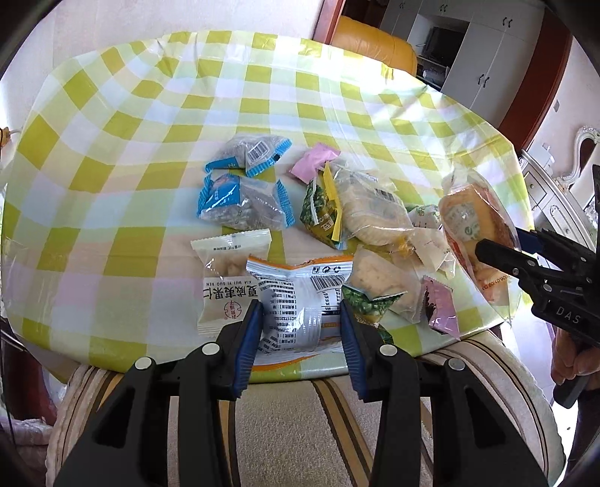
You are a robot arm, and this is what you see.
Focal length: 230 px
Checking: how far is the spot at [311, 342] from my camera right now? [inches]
4.1 in.
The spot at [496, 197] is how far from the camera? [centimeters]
12.6 cm.
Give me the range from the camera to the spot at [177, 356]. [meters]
0.133 m.
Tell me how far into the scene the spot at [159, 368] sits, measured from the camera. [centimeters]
6.5 cm.
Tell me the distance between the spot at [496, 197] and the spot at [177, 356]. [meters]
0.261 m.
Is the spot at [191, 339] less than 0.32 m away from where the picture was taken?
Yep.
